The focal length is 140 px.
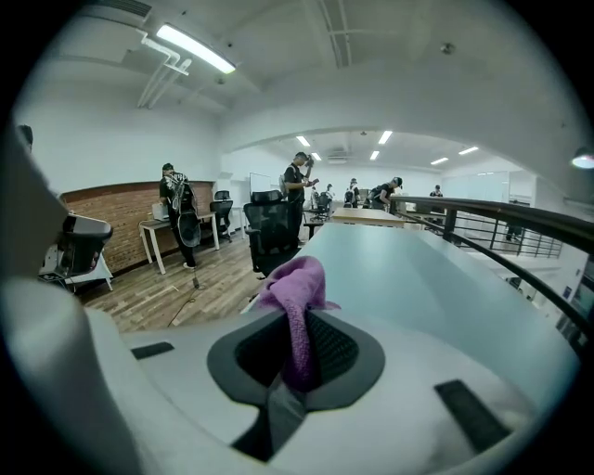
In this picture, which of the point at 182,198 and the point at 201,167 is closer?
the point at 182,198

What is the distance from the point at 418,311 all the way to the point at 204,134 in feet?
13.100

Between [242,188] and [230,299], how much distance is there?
10.855 feet

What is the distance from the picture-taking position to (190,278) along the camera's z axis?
153.2 cm

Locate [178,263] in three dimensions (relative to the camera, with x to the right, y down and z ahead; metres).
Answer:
(-1.984, 0.502, 1.878)

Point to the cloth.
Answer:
(297, 283)

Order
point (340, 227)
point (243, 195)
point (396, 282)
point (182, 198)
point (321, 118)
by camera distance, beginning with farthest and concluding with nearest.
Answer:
point (243, 195) > point (321, 118) > point (182, 198) > point (340, 227) > point (396, 282)

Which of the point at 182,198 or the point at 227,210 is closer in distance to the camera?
the point at 182,198

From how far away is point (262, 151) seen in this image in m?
4.269

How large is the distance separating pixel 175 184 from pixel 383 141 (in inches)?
201.30

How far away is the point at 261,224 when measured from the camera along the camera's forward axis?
139.3 centimetres

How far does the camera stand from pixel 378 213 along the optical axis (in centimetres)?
173.7

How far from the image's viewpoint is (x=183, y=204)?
152.0cm

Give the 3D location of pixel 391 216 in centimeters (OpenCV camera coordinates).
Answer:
(114.7, -21.2, 153.4)

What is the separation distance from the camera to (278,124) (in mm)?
2227

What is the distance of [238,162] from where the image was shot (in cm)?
342.8

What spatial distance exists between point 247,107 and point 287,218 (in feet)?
9.365

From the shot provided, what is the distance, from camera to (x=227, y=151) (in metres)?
2.815
